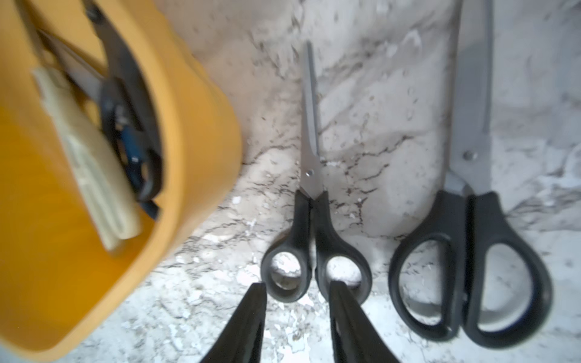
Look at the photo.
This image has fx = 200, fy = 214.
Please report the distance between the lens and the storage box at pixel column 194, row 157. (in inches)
2.6
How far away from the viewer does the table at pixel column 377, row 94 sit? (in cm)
10.3
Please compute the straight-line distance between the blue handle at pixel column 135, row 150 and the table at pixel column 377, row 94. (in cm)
13.6
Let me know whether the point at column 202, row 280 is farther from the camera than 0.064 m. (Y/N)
Y
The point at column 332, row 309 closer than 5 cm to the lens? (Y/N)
N
